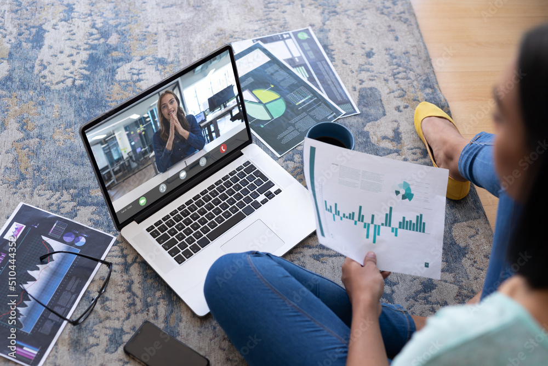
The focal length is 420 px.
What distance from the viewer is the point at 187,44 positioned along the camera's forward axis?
1319 mm

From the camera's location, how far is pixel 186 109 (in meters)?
0.84

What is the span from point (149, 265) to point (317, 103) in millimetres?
635

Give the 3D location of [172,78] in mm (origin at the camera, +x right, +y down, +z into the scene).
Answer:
(-190, -196, 784)

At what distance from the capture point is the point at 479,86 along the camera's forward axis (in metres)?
1.38

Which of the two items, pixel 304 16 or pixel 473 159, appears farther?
pixel 304 16

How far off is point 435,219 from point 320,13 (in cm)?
93

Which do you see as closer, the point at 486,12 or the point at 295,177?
the point at 295,177

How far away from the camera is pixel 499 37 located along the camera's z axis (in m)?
1.52

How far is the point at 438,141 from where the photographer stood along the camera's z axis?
1.11 metres

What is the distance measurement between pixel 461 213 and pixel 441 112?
0.30 meters

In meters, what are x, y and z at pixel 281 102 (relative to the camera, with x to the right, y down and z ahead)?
(0.02, -0.23, 1.19)

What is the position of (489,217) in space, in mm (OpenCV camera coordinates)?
(561, 89, 1094)

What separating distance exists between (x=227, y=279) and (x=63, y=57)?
3.07 ft

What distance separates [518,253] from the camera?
503mm

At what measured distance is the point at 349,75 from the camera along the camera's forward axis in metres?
1.29

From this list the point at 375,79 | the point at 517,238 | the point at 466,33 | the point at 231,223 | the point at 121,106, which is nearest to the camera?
the point at 517,238

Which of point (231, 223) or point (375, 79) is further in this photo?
point (375, 79)

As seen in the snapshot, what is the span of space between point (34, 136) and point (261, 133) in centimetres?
59

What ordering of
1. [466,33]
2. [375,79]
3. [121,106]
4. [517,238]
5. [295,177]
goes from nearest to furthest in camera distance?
1. [517,238]
2. [121,106]
3. [295,177]
4. [375,79]
5. [466,33]

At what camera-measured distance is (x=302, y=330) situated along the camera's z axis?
668 millimetres

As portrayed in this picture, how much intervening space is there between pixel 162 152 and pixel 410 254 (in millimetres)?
520

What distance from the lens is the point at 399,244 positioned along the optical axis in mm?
768
